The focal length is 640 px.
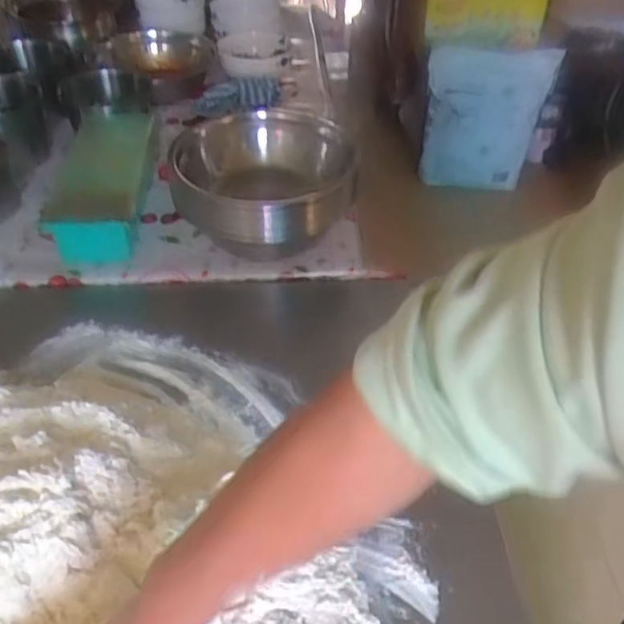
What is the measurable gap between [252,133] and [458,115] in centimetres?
123.7

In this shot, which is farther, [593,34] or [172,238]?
[593,34]

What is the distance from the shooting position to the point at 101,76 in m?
1.07

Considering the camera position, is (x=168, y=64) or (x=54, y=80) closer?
(x=54, y=80)

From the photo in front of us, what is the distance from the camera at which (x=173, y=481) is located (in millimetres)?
576

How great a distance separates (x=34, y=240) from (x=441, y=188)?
184.3 cm

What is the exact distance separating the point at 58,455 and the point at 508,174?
6.585 ft

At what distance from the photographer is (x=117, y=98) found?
3.624ft

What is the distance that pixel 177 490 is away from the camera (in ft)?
1.87

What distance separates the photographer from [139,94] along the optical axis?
1.11m

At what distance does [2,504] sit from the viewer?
500 mm

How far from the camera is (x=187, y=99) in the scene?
1140mm

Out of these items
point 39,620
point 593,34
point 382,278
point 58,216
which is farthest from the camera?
point 593,34

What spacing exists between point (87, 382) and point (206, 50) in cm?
77.6

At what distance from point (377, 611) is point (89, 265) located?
0.55m

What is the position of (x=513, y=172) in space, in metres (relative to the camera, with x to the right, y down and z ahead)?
(0.709, -0.492, 2.239)

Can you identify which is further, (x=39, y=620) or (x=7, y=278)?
(x=7, y=278)

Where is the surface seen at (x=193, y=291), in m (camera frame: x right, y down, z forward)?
(-0.156, -0.027, 0.842)

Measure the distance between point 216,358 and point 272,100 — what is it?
25.11 inches

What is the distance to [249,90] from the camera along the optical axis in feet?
3.79

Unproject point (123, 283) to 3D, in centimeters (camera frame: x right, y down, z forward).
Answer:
(-24.2, -3.6, 81.6)

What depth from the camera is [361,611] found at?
1.750 ft

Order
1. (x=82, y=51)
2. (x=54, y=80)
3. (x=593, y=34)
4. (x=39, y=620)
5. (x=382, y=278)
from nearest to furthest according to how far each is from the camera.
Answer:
(x=39, y=620) → (x=382, y=278) → (x=54, y=80) → (x=82, y=51) → (x=593, y=34)
